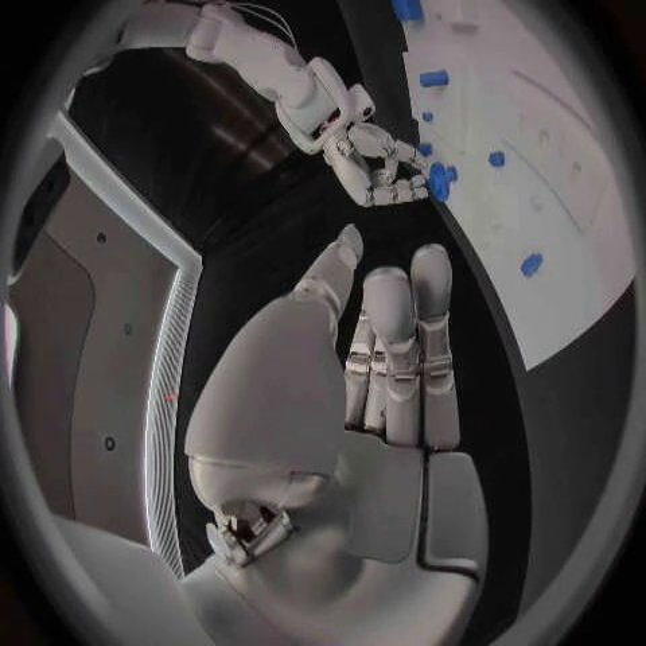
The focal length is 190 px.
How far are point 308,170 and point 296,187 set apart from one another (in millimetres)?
137

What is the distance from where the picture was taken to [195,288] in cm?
138.3

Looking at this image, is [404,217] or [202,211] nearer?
[404,217]

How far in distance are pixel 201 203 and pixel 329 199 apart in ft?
3.49

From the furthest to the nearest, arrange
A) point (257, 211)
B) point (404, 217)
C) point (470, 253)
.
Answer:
point (257, 211) → point (404, 217) → point (470, 253)

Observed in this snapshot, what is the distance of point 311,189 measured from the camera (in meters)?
1.11

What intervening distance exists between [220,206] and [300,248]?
89.4 cm

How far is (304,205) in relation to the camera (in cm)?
107.9

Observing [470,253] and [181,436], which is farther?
[181,436]

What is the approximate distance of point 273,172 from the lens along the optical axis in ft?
3.70

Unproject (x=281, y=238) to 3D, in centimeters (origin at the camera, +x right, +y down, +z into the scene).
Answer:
(-28.5, -41.8, 106.4)

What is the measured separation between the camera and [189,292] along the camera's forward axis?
130.6 cm

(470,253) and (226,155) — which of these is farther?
(226,155)

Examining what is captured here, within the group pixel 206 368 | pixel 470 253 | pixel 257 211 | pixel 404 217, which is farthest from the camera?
pixel 257 211

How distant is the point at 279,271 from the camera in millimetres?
982

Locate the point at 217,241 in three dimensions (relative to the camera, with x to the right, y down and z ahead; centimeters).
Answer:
(-103.9, -61.4, 146.4)

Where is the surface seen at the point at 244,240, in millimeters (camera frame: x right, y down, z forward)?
(-650, -516, 1275)

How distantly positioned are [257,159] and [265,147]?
0.10 meters

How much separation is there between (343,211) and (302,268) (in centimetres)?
34.0

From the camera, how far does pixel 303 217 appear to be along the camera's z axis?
104.3 cm

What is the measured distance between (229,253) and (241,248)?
0.15 metres

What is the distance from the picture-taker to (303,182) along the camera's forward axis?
118.3 centimetres

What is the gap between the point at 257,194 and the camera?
4.034 feet
